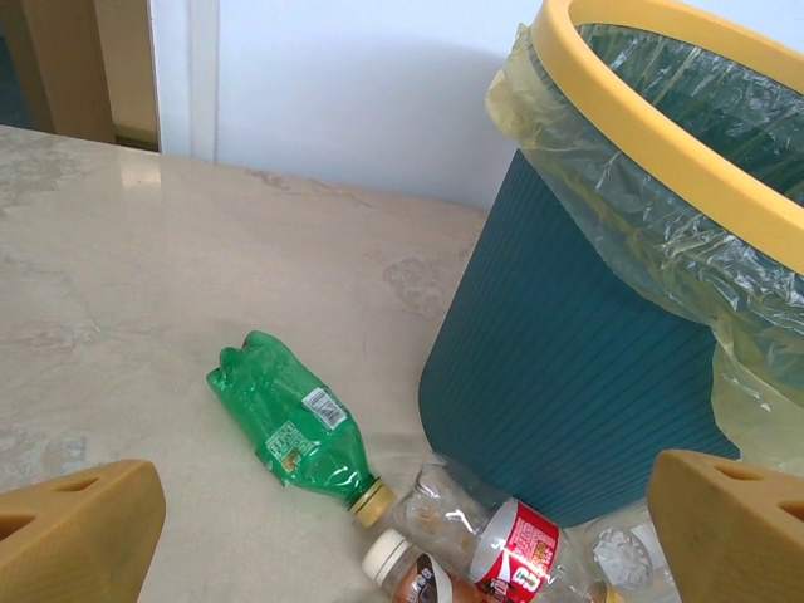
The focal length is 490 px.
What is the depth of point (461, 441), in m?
0.355
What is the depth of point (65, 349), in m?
0.368
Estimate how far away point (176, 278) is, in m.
0.440
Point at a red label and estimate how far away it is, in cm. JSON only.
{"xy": [518, 574], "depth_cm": 29.9}
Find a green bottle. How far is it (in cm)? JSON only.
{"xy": [299, 427], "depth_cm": 34.4}
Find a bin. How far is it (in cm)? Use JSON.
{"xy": [637, 254], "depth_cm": 17.1}
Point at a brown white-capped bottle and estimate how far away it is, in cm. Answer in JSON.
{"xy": [403, 570], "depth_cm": 30.2}
